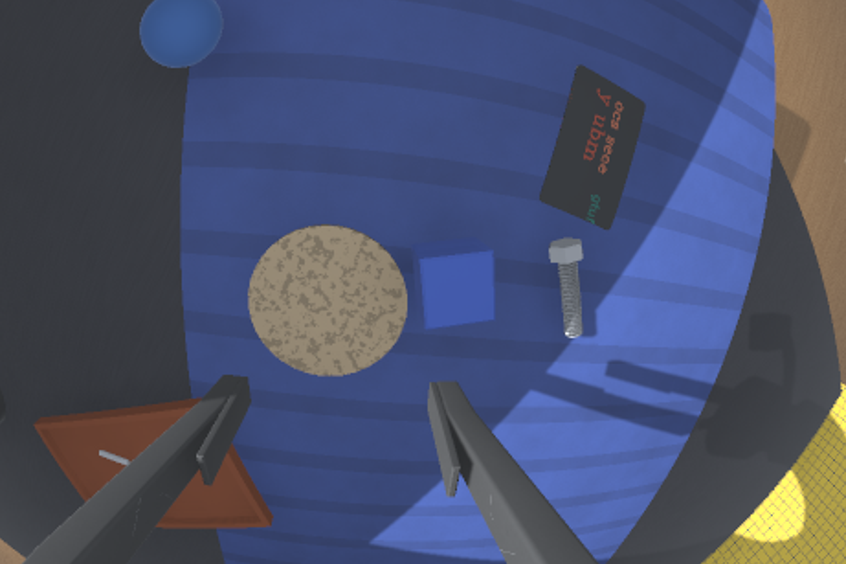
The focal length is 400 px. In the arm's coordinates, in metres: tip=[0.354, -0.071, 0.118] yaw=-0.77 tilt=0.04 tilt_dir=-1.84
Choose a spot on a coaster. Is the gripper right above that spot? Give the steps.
Coaster: at (327, 300)
Going straight down, the gripper lands at: (346, 304)
Offset right in the picture ≈ -0.011 m
Offset up in the picture ≈ 0.002 m
Picture right, in the arm's axes = (cos(yaw), sin(yaw)) = (cos(-0.77), sin(-0.77)) = (0.718, -0.696)
Picture up, in the arm's axes = (-sin(yaw), cos(yaw)) = (0.696, 0.718)
Move = offset right * picture right + offset up * picture up = -0.011 * (0.718, -0.696) + 0.002 * (0.696, 0.718) = (-0.007, 0.009) m
Goal = tip + move = (0.354, -0.071) + (-0.007, 0.009) = (0.347, -0.062) m
Length of the move = sqrt((-0.007)^2 + 0.009^2) = 0.011 m
Lined up (within 0.02 m)? 0.011 < 0.02, so yes
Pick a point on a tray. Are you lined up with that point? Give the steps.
Tray: at (129, 441)
Going straight down, the gripper lands at: (346, 304)
Offset right in the picture ≈ -0.171 m
Offset up in the picture ≈ -0.115 m
Picture right, in the arm's axes = (cos(yaw), sin(yaw)) = (cos(-0.77), sin(-0.77)) = (0.718, -0.696)
Picture up, in the arm's axes = (-sin(yaw), cos(yaw)) = (0.696, 0.718)
Move = offset right * picture right + offset up * picture up = -0.171 * (0.718, -0.696) + (-0.115) * (0.696, 0.718) = (-0.203, 0.036) m
Goal = tip + move = (0.354, -0.071) + (-0.203, 0.036) = (0.151, -0.035) m
Length of the move = sqrt((-0.203)^2 + 0.036^2) = 0.206 m
Lined up (within 0.02 m)? 0.206 >= 0.02, so no
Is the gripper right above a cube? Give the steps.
Cube: at (454, 282)
Going straight down, the gripper lands at: (346, 304)
Offset right in the picture ≈ 0.051 m
Offset up in the picture ≈ 0.023 m
Picture right, in the arm's axes = (cos(yaw), sin(yaw)) = (cos(-0.77), sin(-0.77)) = (0.718, -0.696)
Picture up, in the arm's axes = (-sin(yaw), cos(yaw)) = (0.696, 0.718)
Move = offset right * picture right + offset up * picture up = 0.051 * (0.718, -0.696) + 0.023 * (0.696, 0.718) = (0.053, -0.019) m
Goal = tip + move = (0.354, -0.071) + (0.053, -0.019) = (0.407, -0.090) m
Length of the move = sqrt(0.053^2 + (-0.019)^2) = 0.056 m
Lined up (within 0.02 m)? 0.056 >= 0.02, so no
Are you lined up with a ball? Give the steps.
Ball: at (180, 28)
Going straight down, the gripper lands at: (346, 304)
Offset right in the picture ≈ -0.073 m
Offset up in the picture ≈ 0.143 m
Picture right, in the arm's axes = (cos(yaw), sin(yaw)) = (cos(-0.77), sin(-0.77)) = (0.718, -0.696)
Picture up, in the arm's axes = (-sin(yaw), cos(yaw)) = (0.696, 0.718)
Move = offset right * picture right + offset up * picture up = -0.073 * (0.718, -0.696) + 0.143 * (0.696, 0.718) = (0.047, 0.153) m
Goal = tip + move = (0.354, -0.071) + (0.047, 0.153) = (0.401, 0.082) m
Length of the move = sqrt(0.047^2 + 0.153^2) = 0.160 m
Lined up (within 0.02 m)? 0.160 >= 0.02, so no
